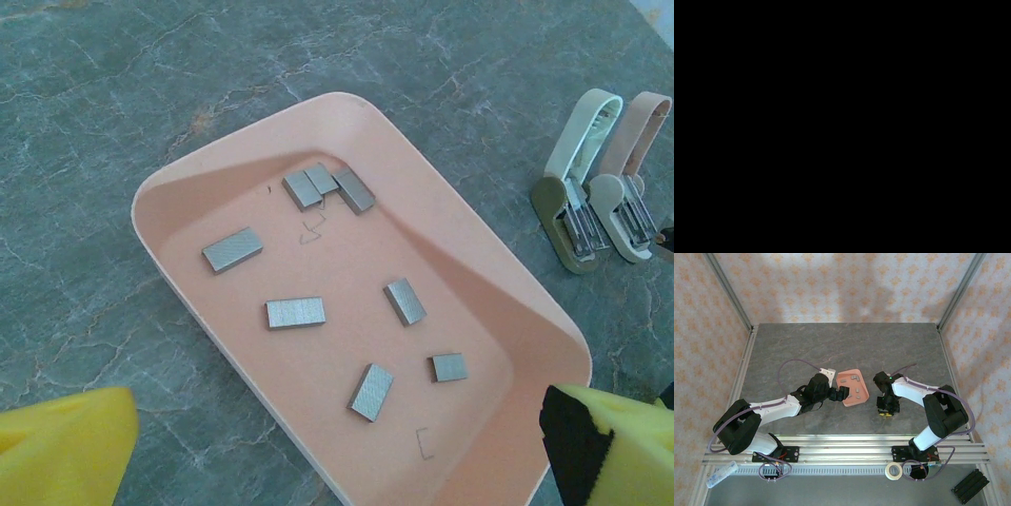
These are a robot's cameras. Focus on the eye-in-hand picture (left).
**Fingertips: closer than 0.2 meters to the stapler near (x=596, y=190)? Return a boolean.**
False

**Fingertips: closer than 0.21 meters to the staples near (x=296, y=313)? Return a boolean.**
True

